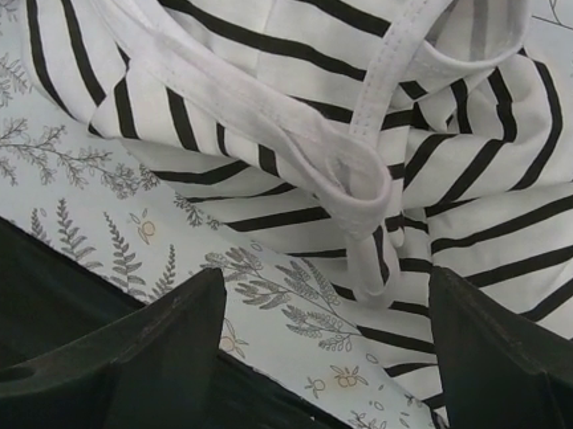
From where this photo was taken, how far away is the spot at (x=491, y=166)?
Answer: 17.9 cm
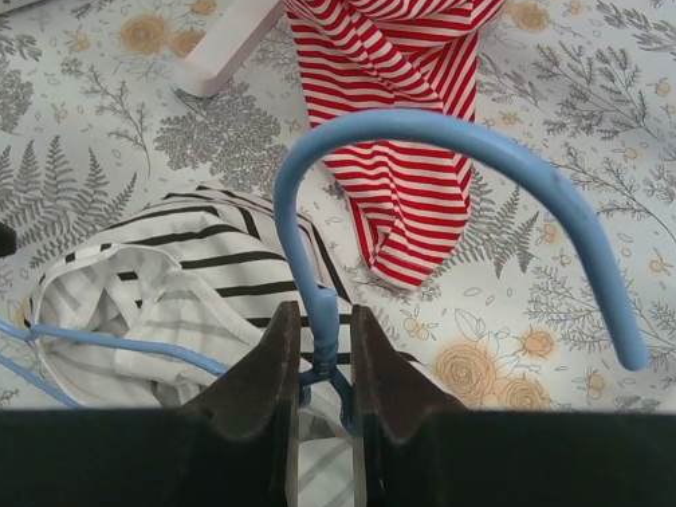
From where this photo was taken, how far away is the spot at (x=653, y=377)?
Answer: 35.3 cm
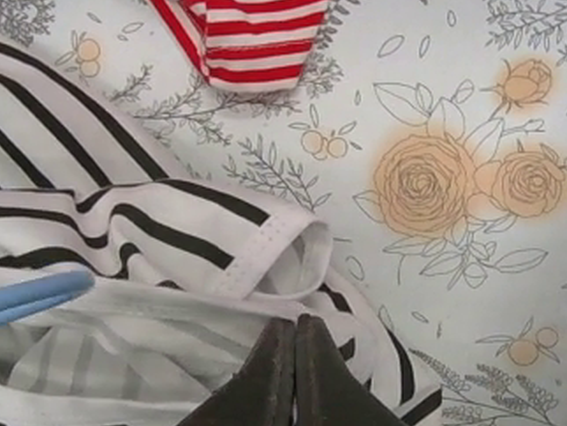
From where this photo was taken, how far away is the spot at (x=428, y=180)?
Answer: 27.8 cm
